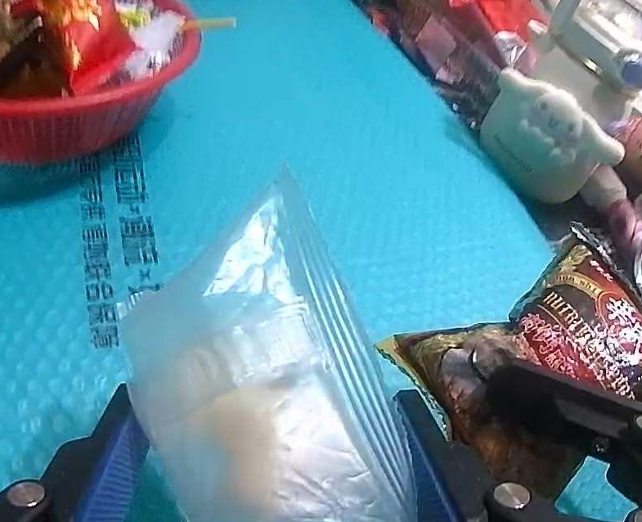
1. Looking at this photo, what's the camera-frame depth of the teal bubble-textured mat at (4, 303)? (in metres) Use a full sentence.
Looking through the camera, the teal bubble-textured mat at (4, 303) is about 0.180 metres away.
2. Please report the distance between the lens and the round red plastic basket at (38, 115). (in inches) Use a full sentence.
Looking through the camera, the round red plastic basket at (38, 115) is about 7.0 inches away.
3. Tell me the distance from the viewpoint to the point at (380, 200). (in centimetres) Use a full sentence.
The z-distance from the camera to the point at (380, 200) is 29.3 centimetres.
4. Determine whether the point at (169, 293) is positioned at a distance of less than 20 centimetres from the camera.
Yes.
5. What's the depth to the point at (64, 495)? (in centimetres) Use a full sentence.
The distance from the camera to the point at (64, 495) is 7.0 centimetres.
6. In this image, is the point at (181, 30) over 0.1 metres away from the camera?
Yes.
